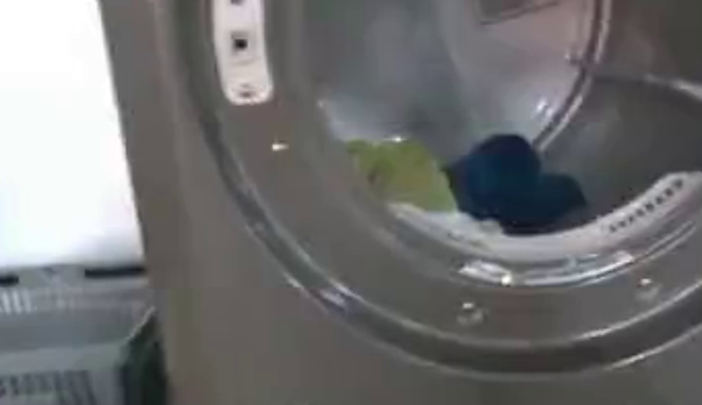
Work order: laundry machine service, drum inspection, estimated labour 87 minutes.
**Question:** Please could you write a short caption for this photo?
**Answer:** A grey front-loading laundry machine stands open with a few colourful items inside.

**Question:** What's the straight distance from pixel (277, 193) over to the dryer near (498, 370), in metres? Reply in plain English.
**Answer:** Taking depth into account, pixel (277, 193) and the dryer near (498, 370) are 0.031 m apart.

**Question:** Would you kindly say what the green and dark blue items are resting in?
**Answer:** They are resting inside the drum of a front-loading machine.

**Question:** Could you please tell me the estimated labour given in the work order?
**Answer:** 87 minutes

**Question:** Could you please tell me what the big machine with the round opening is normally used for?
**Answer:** Doing laundry

